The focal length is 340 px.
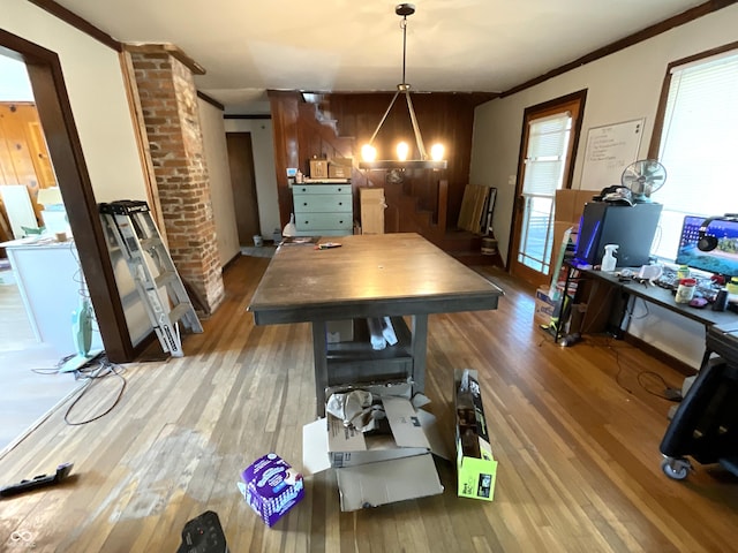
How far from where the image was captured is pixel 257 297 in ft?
5.34

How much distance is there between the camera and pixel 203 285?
3459 mm

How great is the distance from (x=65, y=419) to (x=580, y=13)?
424 centimetres

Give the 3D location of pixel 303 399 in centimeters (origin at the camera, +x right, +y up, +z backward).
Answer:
(-43, -81, -220)

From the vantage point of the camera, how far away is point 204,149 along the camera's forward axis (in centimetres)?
407

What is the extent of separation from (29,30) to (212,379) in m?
2.35

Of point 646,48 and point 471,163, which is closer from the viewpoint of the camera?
point 646,48

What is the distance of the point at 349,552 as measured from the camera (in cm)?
131

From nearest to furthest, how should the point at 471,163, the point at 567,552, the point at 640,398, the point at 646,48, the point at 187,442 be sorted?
the point at 567,552, the point at 187,442, the point at 640,398, the point at 646,48, the point at 471,163

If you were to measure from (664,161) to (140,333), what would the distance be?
4.43 metres

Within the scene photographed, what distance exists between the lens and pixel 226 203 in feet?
17.4

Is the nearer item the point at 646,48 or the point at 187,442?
the point at 187,442

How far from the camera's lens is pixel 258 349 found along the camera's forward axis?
9.39 feet

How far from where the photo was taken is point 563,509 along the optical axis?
147 centimetres

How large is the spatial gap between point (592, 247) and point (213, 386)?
117 inches

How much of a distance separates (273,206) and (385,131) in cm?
267

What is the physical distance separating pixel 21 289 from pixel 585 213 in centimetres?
443

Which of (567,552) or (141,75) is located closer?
(567,552)

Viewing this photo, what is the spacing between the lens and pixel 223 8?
2.18 m

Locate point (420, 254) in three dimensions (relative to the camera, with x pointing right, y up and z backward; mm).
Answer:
(371, 163, -2428)

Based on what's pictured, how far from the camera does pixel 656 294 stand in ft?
6.84

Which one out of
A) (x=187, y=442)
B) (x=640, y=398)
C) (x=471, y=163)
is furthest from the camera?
(x=471, y=163)

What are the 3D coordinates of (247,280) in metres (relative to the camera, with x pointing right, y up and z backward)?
(-1.69, -0.06, -4.66)
